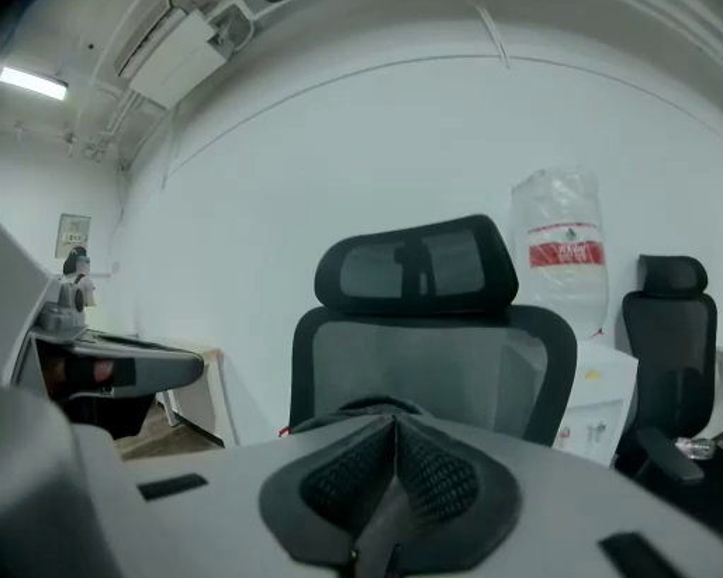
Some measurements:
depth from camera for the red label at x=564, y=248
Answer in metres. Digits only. 0.343
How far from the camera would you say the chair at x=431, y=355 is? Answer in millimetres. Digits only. 315
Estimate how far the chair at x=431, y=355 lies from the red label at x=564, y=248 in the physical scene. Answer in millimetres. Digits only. 394
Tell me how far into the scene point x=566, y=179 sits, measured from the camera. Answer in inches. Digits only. 13.5
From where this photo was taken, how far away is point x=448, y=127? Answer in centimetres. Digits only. 66.0
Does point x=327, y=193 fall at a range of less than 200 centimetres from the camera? Yes
